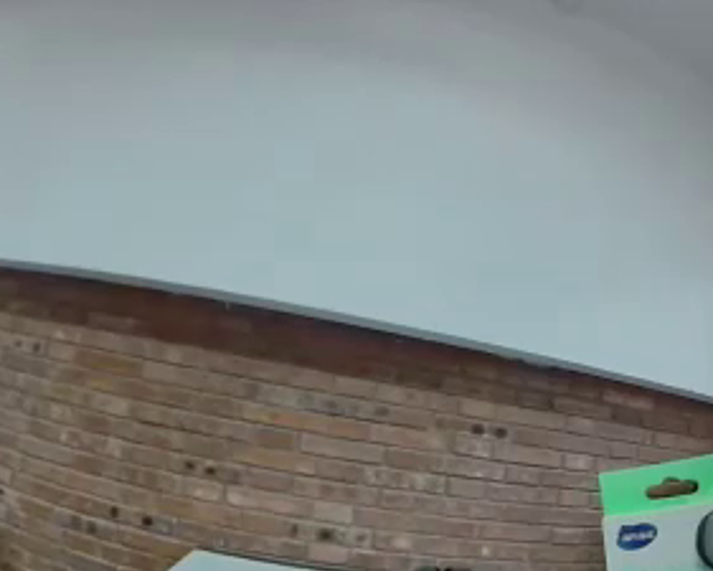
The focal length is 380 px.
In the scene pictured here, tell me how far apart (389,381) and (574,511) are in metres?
0.70

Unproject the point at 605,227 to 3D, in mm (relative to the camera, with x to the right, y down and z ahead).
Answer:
(761, -218, 1063)

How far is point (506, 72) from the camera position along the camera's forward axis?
49.00 inches

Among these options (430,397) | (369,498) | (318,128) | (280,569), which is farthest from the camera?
(318,128)

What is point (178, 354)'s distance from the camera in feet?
3.39

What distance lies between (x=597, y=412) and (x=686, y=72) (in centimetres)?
177.4

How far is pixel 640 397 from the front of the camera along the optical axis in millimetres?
1016

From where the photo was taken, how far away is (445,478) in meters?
0.93

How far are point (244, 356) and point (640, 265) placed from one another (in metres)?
1.23

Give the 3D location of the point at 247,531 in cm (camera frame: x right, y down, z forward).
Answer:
(-31.3, 62.1, 87.0)

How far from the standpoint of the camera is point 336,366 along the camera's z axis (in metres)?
1.03

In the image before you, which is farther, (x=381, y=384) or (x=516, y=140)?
(x=516, y=140)

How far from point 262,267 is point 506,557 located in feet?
3.41

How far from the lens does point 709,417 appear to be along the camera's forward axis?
39.15 inches

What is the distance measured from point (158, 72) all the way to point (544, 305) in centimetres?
138.8

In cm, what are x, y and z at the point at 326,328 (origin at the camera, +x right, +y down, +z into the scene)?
(-8.5, 11.6, 106.4)

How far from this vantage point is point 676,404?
100.9cm

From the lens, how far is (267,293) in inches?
37.55

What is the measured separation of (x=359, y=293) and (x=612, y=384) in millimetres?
867

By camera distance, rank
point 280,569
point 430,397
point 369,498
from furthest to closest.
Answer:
point 430,397 → point 369,498 → point 280,569

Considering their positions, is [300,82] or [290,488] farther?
[300,82]

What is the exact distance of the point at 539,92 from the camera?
1224 millimetres

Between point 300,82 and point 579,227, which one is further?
point 300,82
